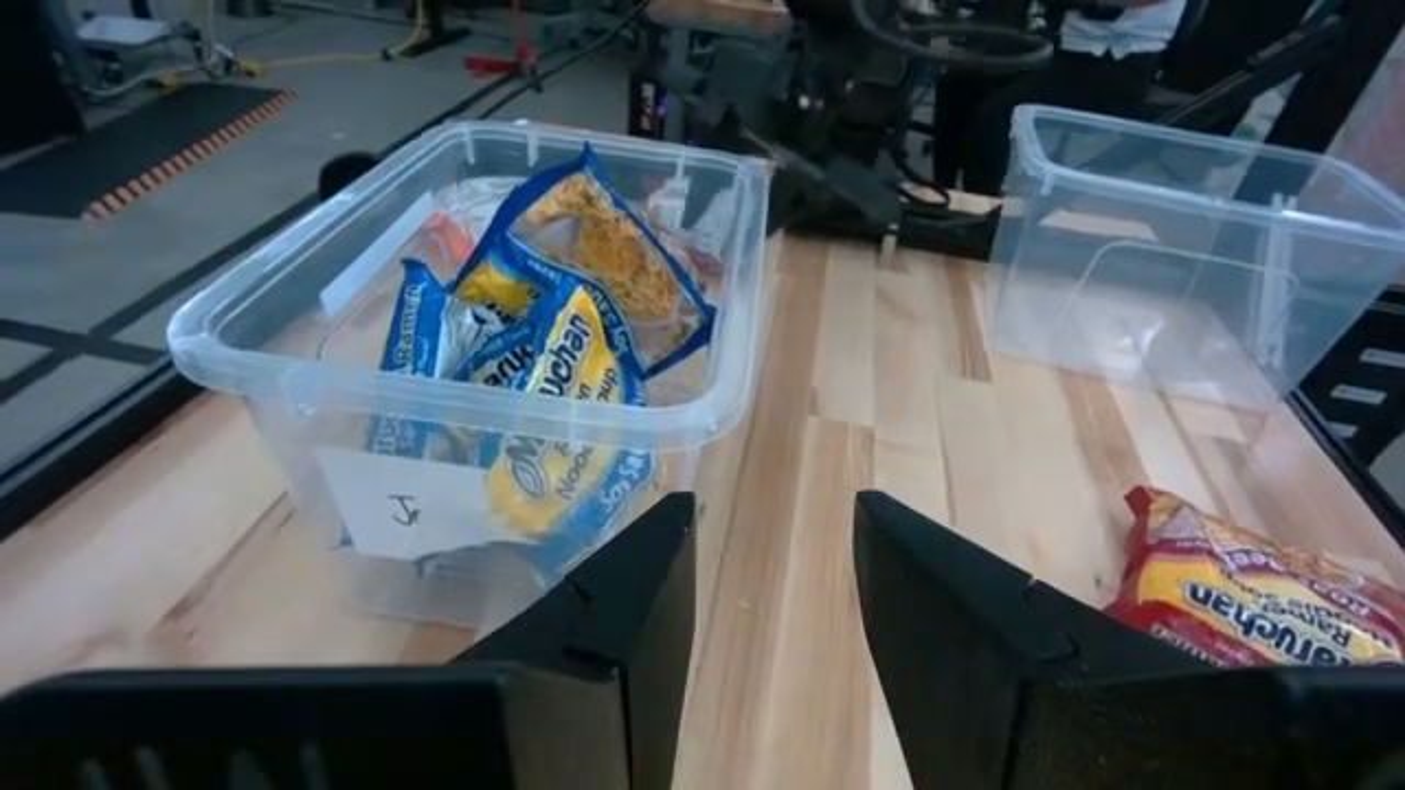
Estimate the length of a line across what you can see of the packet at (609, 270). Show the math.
Physical span ≈ 14.2 cm
Opposite edges: (536, 177), (680, 359)
Span in pixels = √((680 - 536)² + (359 - 177)²) = 232 px
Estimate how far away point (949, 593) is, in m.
0.072
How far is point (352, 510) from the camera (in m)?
0.274
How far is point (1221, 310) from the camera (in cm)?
51.6
